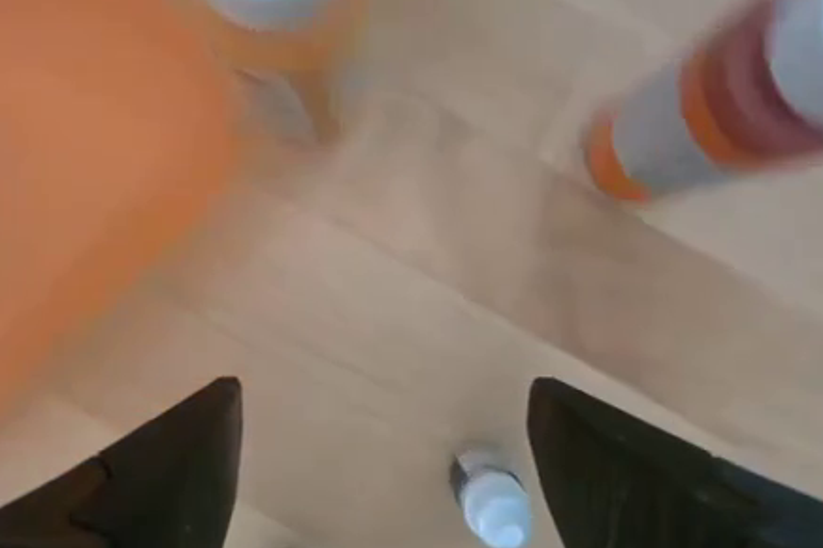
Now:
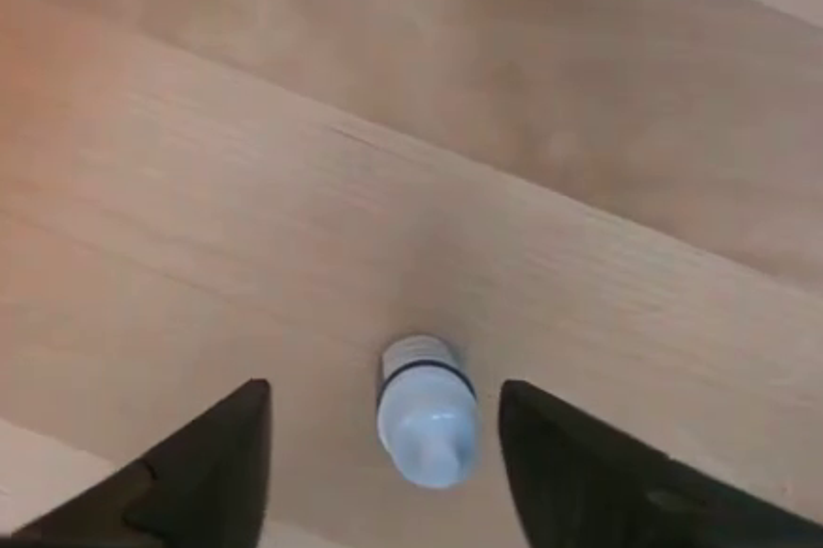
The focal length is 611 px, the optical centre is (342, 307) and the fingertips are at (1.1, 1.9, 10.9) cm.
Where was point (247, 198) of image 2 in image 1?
[381, 337]
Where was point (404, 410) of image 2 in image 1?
[485, 501]
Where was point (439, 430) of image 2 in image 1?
[507, 516]
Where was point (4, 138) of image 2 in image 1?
[224, 275]
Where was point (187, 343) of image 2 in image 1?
[323, 431]
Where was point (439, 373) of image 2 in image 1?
[506, 477]
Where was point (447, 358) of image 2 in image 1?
[505, 464]
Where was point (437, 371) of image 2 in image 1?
[504, 475]
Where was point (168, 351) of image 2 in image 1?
[309, 435]
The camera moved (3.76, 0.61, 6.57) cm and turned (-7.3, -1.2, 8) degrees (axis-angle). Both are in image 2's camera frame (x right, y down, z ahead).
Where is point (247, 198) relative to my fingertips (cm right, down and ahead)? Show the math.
Match in image 1: (381, 337)
Lens distortion: small
Corrected for the turn = (381, 337) rotated by (7.3, 1.2, -8) degrees = (392, 253)
Disparity in x = 392 - 247 = 145 px
Pixels from centre = 392 - 342 = 50 px
Depth = (focal length · move right - pixels from centre · move ahead) / disparity = (611 · 3.76 - 50 · 6.57) / 145 = (2297.36 - 328.5) / 145 = 1968.86 / 145 = 13.6 cm
Right of the camera = (x - centre x) · depth / focal length = (247 - 342) · 13.6 / 611 = -2.1 cm
Down from the camera = (y - centre y) · depth / focal length = (198 - 307) · 13.6 / 611 = -2.4 cm
Offset = (right, down, depth) - fingertips = (-2.1, -2.4, 13.6) - (1.1, 1.9, 10.9) = (-3.2, -4.3, 2.7) cm
Would the fingertips close on that exact spot? no
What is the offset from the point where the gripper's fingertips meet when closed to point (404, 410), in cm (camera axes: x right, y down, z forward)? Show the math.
Match in image 1: (485, 501)
Lens distortion: small
Corrected for the turn = (485, 501) rotated by (7.3, 1.2, -8) degrees = (514, 397)
Disparity in x = 514 - 404 = 110 px
Pixels from centre = 514 - 342 = 172 px
Depth = (focal length · move right - pixels from centre · move ahead) / disparity = (611 · 3.76 - 172 · 6.57) / 110 = (2297.36 - 1130.04) / 110 = 1167.32 / 110 = 10.6 cm
Right of the camera = (x - centre x) · depth / focal length = (404 - 342) · 10.6 / 611 = 1.1 cm
Down from the camera = (y - centre y) · depth / focal length = (410 - 307) · 10.6 / 611 = 1.8 cm
Offset = (right, down, depth) - fingertips = (1.1, 1.8, 10.6) - (1.1, 1.9, 10.9) = (0.0, -0.1, -0.3) cm
Would the fingertips close on that exact spot? yes
